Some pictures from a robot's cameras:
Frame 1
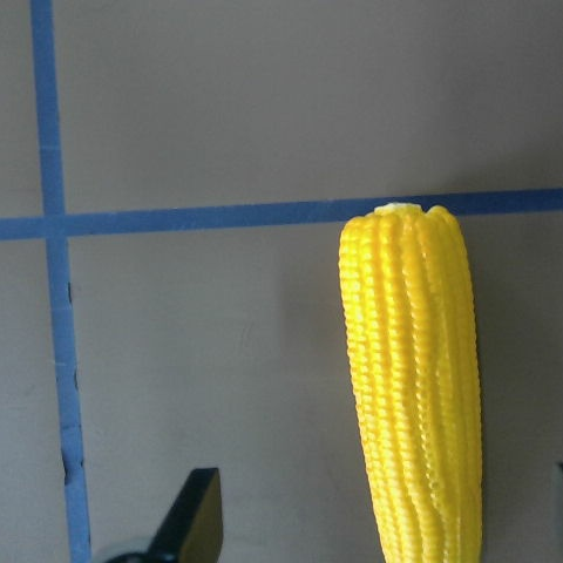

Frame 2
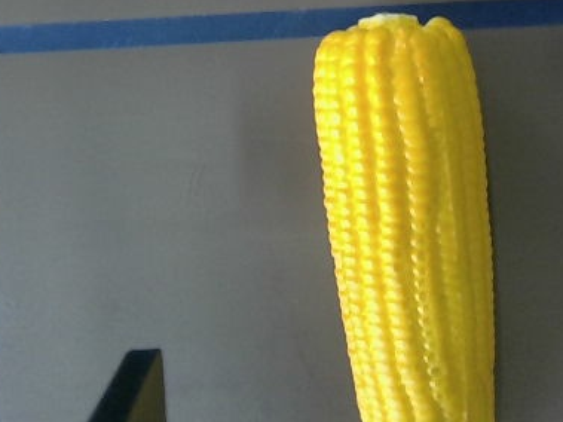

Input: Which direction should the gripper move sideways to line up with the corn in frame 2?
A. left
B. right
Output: B
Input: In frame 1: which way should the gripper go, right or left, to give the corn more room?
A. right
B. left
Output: B
